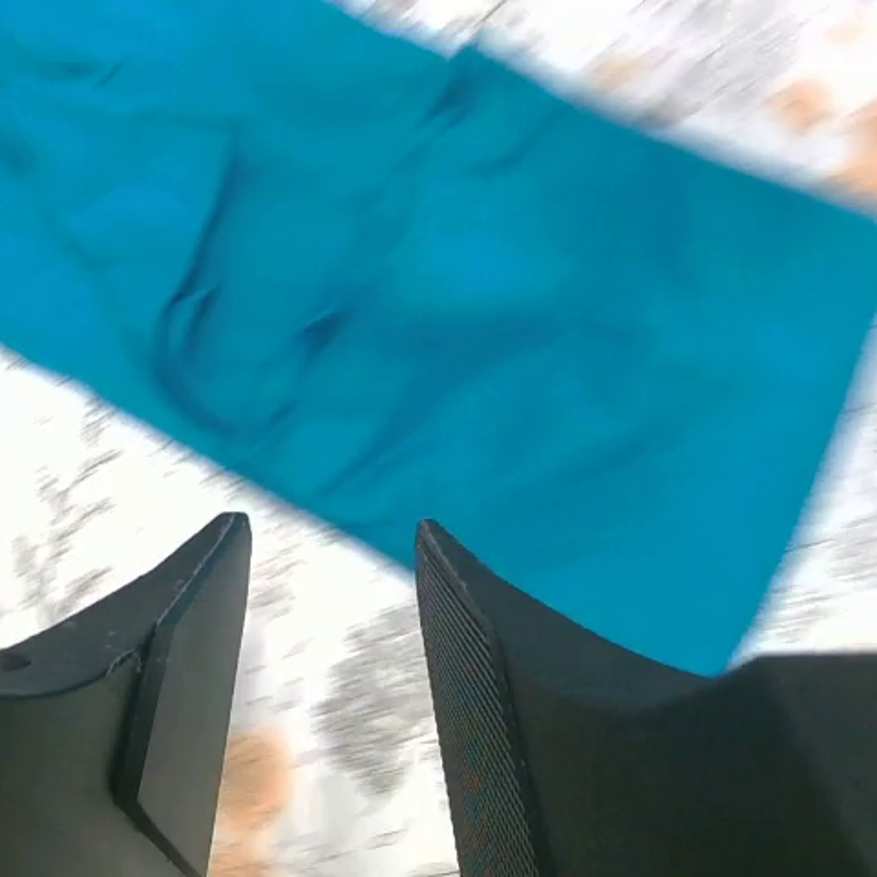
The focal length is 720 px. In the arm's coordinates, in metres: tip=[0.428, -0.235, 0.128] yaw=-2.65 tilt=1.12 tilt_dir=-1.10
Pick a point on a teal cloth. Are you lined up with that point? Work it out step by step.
Teal cloth: pixel (402, 284)
Where the gripper would land, going straight down: (319, 568)
Offset right in the image ~ 0.031 m
Offset up in the image ~ 0.107 m
Image right, in the arm's axes = (cos(yaw), sin(yaw)) = (cos(-2.65), sin(-2.65)) = (-0.882, -0.472)
Image up, in the arm's axes = (-sin(yaw), cos(yaw)) = (0.472, -0.882)
Move = offset right * image right + offset up * image up = 0.031 * (-0.882, -0.472) + 0.107 * (0.472, -0.882) = (0.023, -0.109) m
New position = tip + move = (0.428, -0.235) + (0.023, -0.109) = (0.451, -0.344) m
Length of the move = sqrt(0.023**2 + (-0.109)**2) = 0.111 m
Lined up (within 0.02 m)? 0.111 >= 0.02, so no
